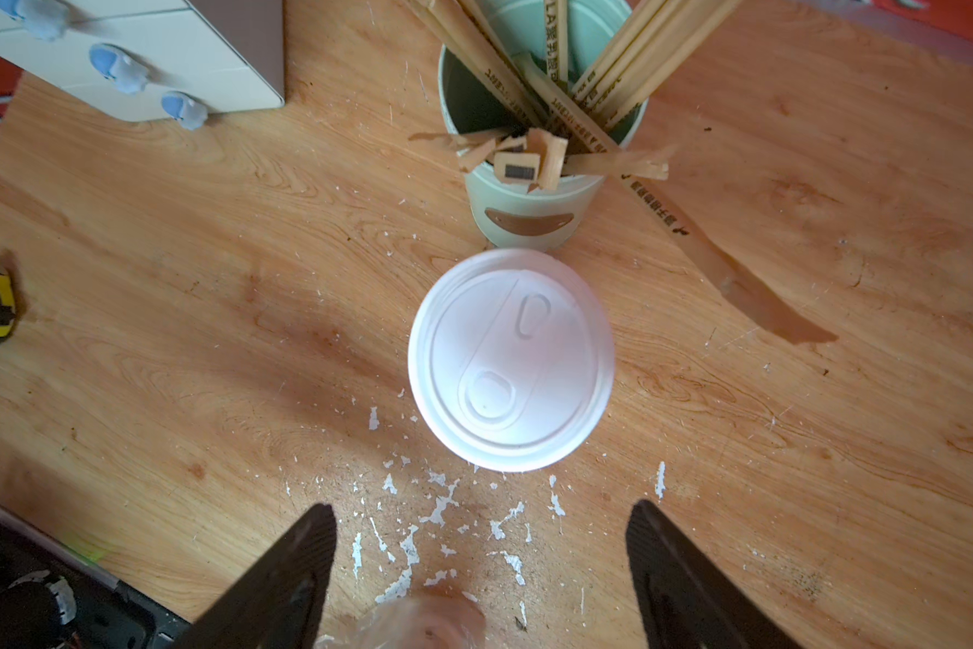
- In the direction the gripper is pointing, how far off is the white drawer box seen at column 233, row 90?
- ~312 millimetres
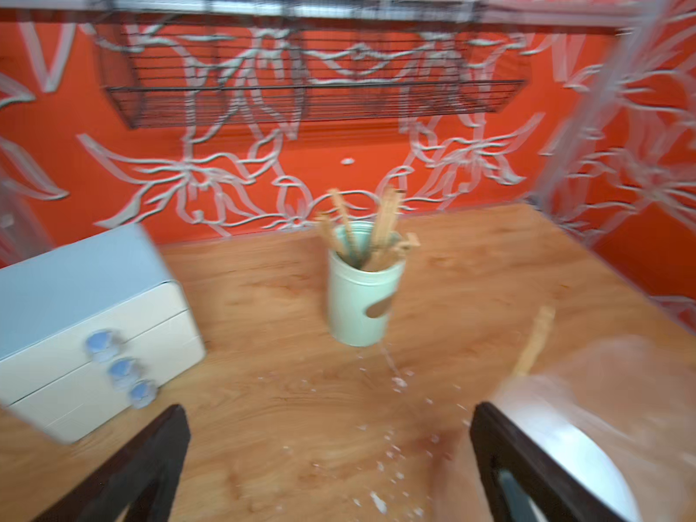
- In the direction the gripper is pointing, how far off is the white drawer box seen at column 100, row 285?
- ~198 millimetres
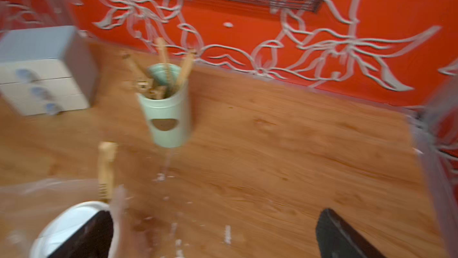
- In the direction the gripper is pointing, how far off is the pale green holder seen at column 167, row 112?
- ~311 millimetres
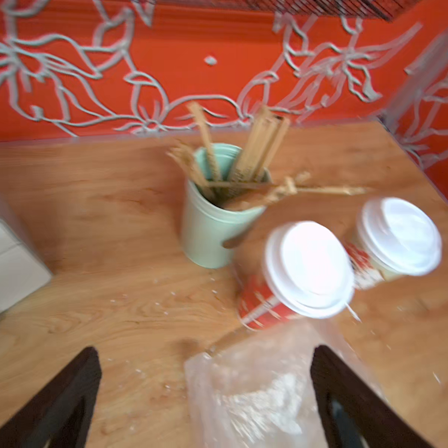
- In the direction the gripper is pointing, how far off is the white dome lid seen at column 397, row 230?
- ~171 millimetres
